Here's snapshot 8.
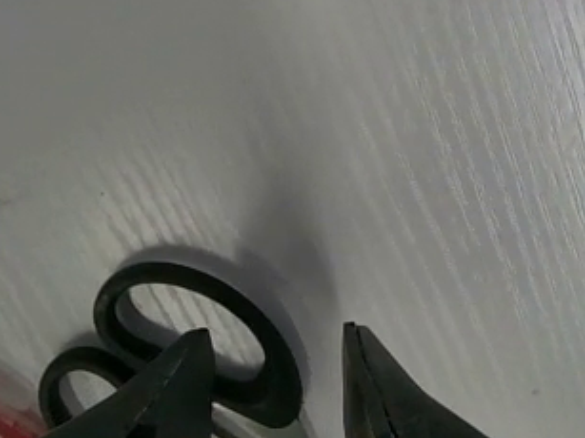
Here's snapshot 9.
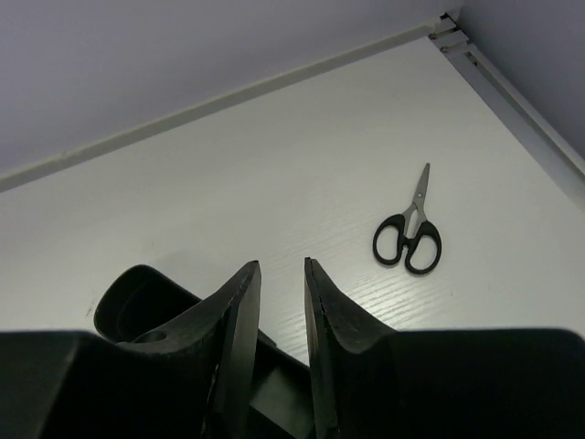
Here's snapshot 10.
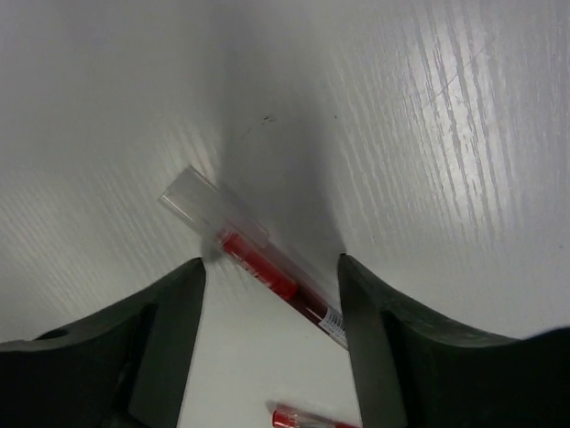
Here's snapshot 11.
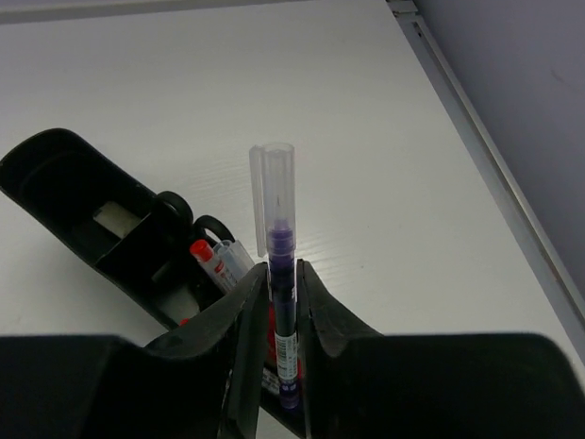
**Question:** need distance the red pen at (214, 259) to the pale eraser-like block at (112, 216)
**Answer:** 5.9 in

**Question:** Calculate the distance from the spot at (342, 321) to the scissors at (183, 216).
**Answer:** 5.3 in

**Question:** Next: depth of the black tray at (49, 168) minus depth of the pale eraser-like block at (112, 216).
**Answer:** -1.8 in

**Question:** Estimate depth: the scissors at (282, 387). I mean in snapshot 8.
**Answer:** 6.5 in

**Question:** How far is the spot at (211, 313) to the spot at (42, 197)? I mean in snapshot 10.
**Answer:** 3.4 in

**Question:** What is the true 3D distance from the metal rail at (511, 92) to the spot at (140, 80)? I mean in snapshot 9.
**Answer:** 16.8 in

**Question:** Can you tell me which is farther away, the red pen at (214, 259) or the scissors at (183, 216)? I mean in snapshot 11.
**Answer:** The scissors

